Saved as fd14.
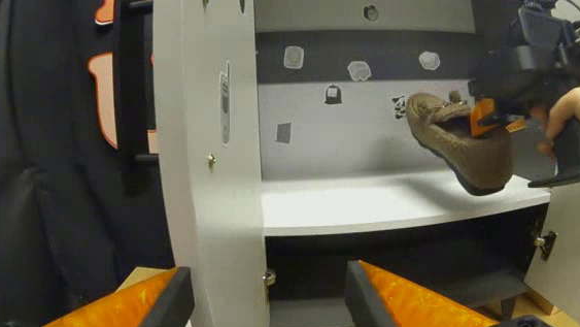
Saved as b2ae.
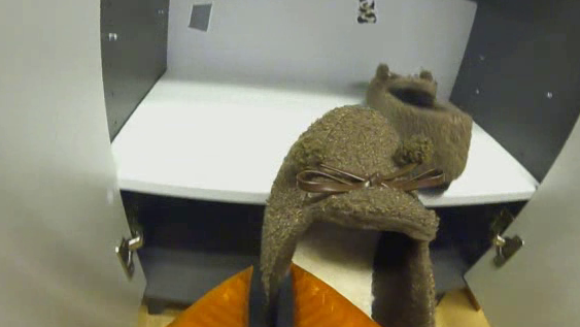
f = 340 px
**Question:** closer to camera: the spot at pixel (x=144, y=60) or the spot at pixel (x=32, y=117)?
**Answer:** It looks like the spot at pixel (x=32, y=117) is nearer.

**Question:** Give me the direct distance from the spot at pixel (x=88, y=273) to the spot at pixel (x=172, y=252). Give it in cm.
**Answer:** Close to 22.0 centimeters.

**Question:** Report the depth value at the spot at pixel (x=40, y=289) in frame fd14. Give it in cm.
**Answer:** I'd say 73.7 centimeters.

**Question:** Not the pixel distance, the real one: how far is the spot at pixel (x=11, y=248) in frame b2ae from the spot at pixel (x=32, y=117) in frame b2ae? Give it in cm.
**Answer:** 9.0 centimeters

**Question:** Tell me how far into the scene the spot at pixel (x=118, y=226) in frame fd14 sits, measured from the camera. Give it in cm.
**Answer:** Depth: 95.3 centimeters.

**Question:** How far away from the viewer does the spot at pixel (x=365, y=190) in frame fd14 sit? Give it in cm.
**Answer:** Approximately 54.4 centimeters.

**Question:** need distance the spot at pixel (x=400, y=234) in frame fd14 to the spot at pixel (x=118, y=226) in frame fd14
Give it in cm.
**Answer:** Just about 83.8 centimeters.

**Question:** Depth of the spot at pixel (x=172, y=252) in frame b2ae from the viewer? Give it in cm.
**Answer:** The camera is 45.9 centimeters from the spot at pixel (x=172, y=252) in frame b2ae.

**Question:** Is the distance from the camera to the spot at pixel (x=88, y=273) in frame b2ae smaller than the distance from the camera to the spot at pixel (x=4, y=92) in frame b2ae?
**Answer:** no

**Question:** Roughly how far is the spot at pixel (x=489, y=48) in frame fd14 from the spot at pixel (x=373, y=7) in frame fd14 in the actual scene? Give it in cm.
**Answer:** Just about 26.8 centimeters.

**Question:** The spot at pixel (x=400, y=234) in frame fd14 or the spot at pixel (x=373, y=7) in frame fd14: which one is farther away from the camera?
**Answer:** The spot at pixel (x=400, y=234) in frame fd14 is more distant.

